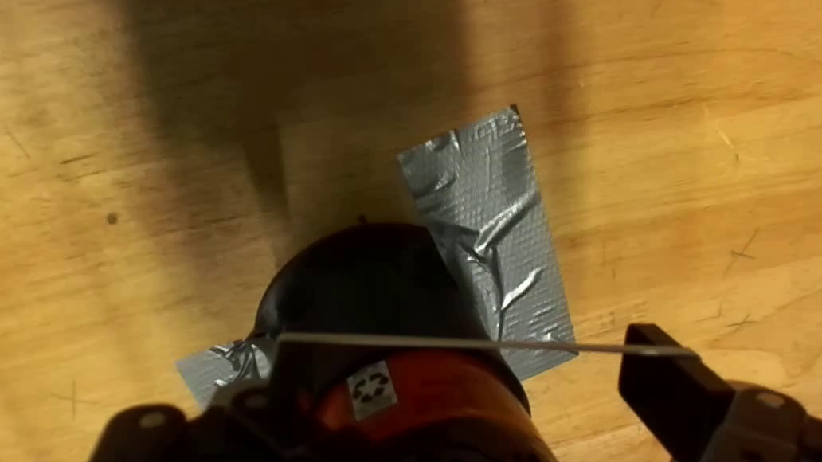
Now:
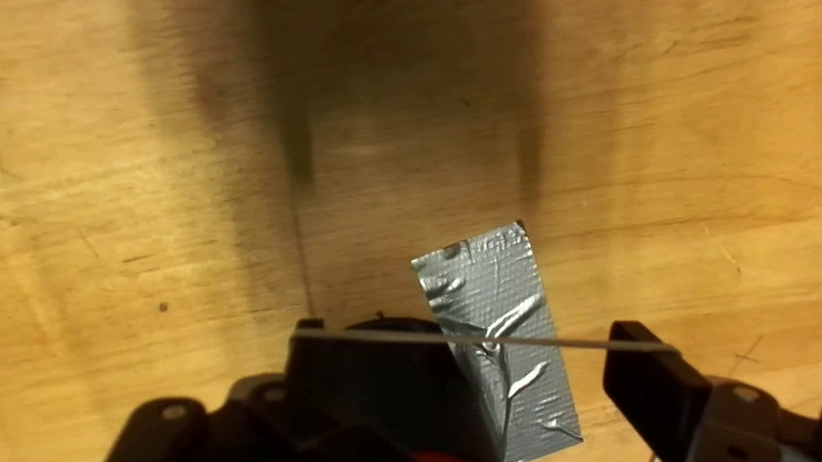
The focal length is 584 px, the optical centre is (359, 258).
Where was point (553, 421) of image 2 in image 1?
[547, 335]
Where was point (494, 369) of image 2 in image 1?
[486, 278]
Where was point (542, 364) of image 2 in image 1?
[536, 271]
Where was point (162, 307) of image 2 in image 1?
[112, 218]
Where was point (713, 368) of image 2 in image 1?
[709, 268]
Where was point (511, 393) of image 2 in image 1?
[505, 304]
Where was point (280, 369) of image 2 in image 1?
[252, 288]
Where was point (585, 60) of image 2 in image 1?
out of view
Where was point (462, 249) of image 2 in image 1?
[451, 140]
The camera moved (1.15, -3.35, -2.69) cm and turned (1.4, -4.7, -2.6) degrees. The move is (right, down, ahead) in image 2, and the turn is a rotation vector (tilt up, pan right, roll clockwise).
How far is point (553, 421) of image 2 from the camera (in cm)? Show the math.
Same point in image 1: (547, 335)
Lens distortion: small
Without the rotation = (547, 335) rotated by (-1.4, 4.7, 2.6) degrees = (598, 362)
Parallax in y = 362 - 421 = -59 px
Pixels from centre = 362 - 258 = 104 px
Depth = (focal length * move down - pixels from centre * move ahead) / parallax = (584 * (-3.35) - 104 * (-2.69)) / (-59) = (-1956.4 - (-279.76)) / (-59) = -1676.64 / (-59) = 28.4 cm
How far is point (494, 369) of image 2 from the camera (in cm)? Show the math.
Same point in image 1: (486, 278)
Lens distortion: small
Without the rotation = (486, 278) rotated by (-1.4, 4.7, 2.6) degrees = (536, 300)
Parallax in y = 300 - 369 = -69 px
Pixels from centre = 300 - 258 = 42 px
Depth = (focal length * move down - pixels from centre * move ahead) / parallax = (584 * (-3.35) - 42 * (-2.69)) / (-69) = (-1956.4 - (-112.98)) / (-69) = -1843.42 / (-69) = 26.7 cm
